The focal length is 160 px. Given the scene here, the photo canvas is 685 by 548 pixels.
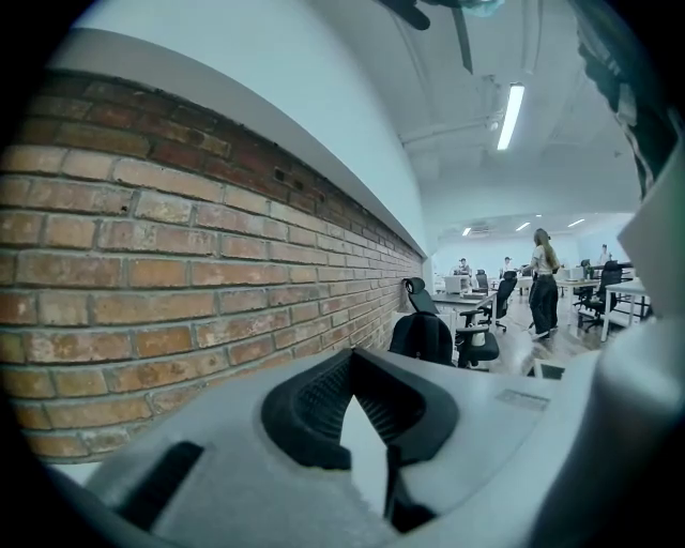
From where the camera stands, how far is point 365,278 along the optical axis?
33.07 inches

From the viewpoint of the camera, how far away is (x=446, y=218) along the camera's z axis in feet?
9.166

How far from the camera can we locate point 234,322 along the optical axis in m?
0.300

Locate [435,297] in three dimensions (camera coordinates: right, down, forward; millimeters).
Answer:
(1176, 339, 1981)

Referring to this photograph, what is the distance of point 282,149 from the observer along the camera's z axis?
413mm

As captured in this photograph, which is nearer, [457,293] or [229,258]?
[229,258]

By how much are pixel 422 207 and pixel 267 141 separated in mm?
3181

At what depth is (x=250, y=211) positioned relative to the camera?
34.5cm

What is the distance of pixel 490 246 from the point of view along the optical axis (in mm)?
4012

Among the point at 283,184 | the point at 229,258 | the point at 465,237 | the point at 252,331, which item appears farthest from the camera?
the point at 465,237

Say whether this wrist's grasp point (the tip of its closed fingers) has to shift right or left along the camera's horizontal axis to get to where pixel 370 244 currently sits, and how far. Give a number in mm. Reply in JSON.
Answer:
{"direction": "right", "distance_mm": 134}

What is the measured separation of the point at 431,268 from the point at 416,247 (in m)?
1.276

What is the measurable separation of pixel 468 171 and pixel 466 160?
34.5cm

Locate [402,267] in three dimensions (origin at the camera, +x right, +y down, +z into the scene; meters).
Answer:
(0.572, -0.046, 1.587)

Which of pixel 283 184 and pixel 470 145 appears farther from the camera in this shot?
pixel 470 145

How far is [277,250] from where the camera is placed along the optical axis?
0.409 meters

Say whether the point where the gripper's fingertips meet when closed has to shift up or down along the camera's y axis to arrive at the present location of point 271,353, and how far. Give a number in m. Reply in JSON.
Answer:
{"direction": "down", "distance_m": 0.156}

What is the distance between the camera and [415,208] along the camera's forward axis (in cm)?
191.4

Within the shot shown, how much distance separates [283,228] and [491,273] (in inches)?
229.44

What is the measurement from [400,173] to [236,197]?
1448 mm

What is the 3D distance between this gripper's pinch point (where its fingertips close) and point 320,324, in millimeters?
449

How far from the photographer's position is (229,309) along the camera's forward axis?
0.294m

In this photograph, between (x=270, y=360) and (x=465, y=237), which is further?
(x=465, y=237)

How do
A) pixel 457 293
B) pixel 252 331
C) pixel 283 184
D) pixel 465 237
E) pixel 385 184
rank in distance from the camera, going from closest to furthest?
pixel 252 331
pixel 283 184
pixel 385 184
pixel 457 293
pixel 465 237

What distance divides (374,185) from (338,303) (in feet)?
1.759

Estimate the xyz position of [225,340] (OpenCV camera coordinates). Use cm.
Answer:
(-25.3, 14.5, 27.6)

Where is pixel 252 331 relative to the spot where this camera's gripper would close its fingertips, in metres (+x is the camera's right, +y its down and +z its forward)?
(-0.226, 0.085, 0.220)
